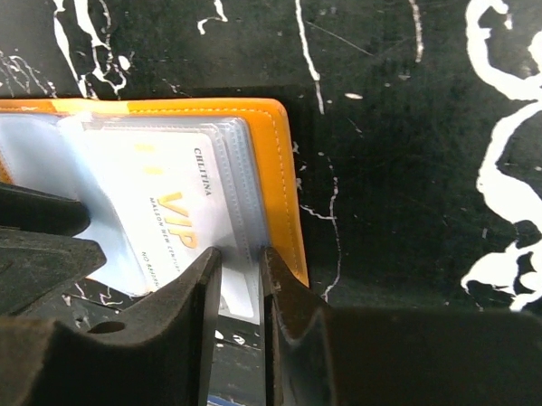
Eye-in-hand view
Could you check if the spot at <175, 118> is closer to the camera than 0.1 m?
No
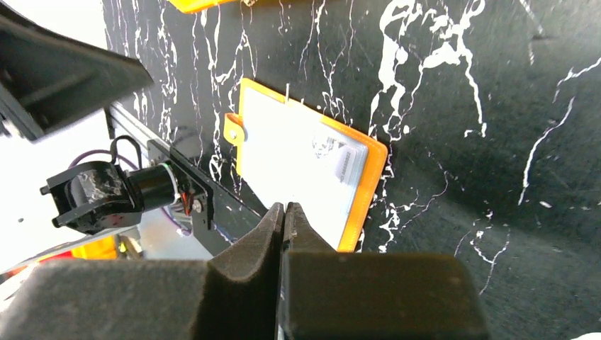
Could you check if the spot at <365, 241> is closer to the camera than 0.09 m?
No
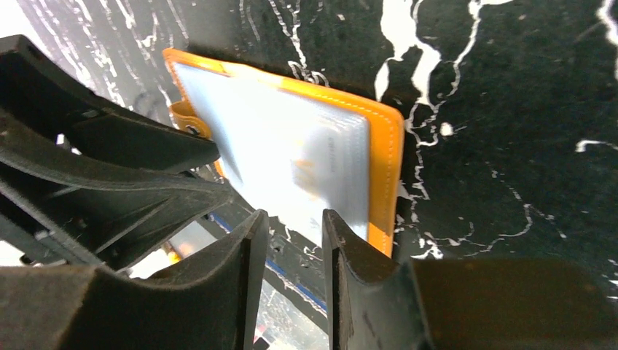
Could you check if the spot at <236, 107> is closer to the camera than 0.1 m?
No
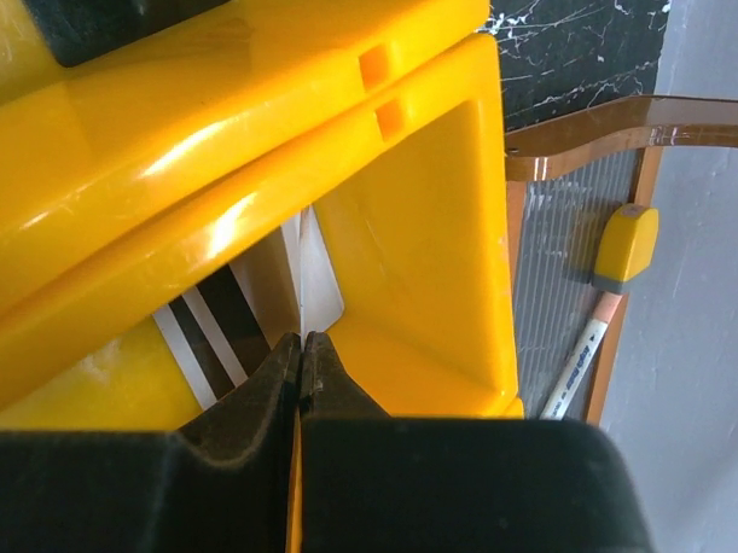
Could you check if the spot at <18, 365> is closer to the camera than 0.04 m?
No
